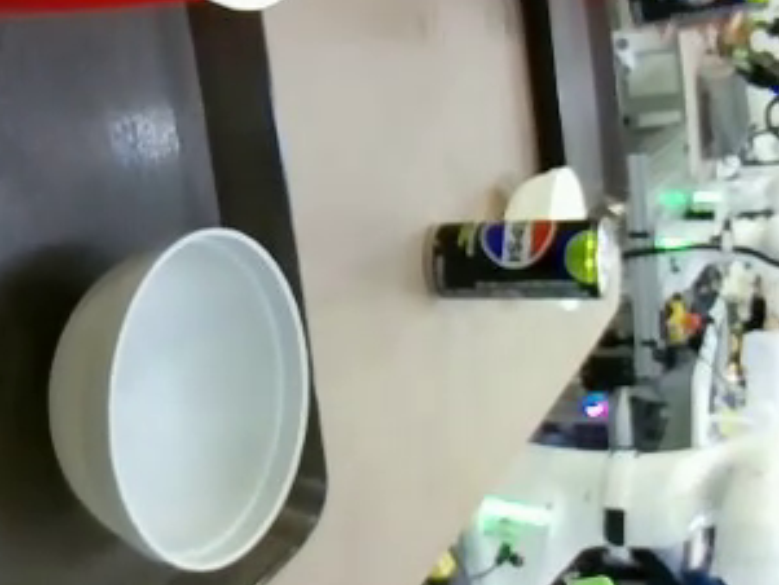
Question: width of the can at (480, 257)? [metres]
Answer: 0.047 m

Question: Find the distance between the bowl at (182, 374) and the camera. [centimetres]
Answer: 35.3 cm

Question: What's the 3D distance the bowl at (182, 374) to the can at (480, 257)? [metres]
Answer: 0.289 m

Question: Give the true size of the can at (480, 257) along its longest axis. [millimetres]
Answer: 118 mm

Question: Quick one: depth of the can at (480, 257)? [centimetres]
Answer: 58.6 cm

